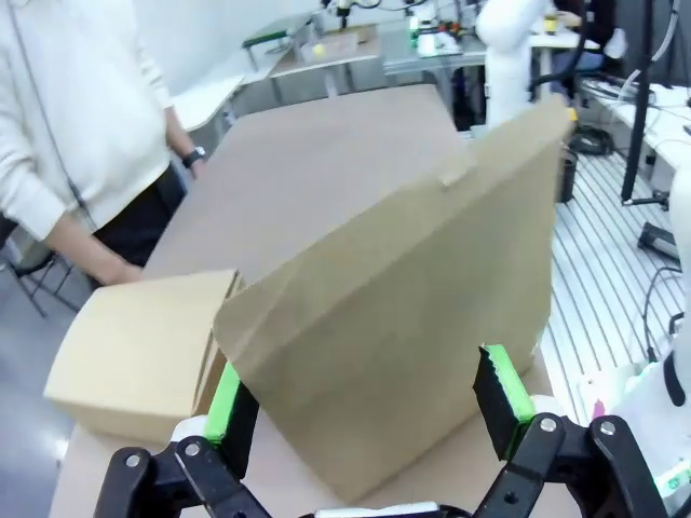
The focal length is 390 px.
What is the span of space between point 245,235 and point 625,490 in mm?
639

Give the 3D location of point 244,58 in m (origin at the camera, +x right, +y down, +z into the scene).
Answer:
(-0.624, -1.270, 2.125)

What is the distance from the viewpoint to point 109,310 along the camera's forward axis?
0.43m

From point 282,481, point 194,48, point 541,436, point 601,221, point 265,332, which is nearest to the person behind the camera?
point 541,436

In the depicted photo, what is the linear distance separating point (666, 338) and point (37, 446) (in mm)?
2266

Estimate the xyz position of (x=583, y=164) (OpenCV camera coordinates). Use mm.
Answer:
(603, -256, 845)

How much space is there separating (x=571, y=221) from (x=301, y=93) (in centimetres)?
271.9

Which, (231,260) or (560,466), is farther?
(231,260)

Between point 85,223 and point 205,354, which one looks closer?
point 205,354

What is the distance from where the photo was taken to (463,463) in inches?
12.75

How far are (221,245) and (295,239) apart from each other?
0.440 feet

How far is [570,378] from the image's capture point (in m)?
0.49

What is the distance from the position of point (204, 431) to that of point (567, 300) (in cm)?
63.9

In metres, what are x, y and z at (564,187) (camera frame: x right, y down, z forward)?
(0.468, -0.167, 0.740)

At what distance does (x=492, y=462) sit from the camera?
319mm

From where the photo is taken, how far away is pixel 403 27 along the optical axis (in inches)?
86.90

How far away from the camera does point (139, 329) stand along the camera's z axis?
39.5cm

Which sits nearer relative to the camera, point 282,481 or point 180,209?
point 282,481

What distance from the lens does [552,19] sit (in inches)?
69.87

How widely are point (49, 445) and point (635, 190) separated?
92.31 inches

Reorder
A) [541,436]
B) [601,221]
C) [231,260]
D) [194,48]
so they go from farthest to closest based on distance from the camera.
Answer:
1. [194,48]
2. [601,221]
3. [231,260]
4. [541,436]

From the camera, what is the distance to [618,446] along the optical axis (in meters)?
0.07

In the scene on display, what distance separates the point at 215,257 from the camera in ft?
2.03
